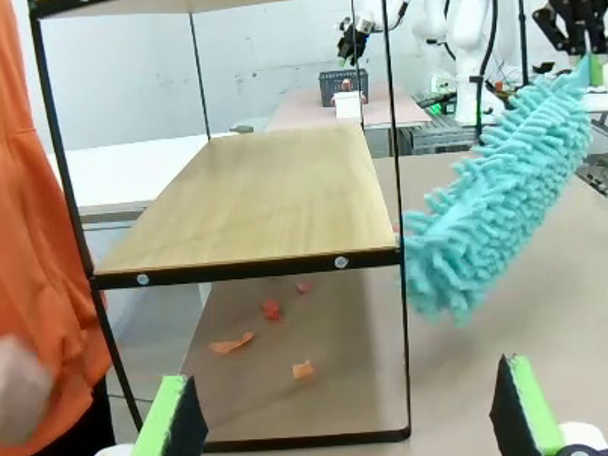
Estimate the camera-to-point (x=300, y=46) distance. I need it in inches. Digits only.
137.4
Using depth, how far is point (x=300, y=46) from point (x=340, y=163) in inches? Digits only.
125.4
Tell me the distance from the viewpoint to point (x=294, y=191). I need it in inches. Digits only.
17.9
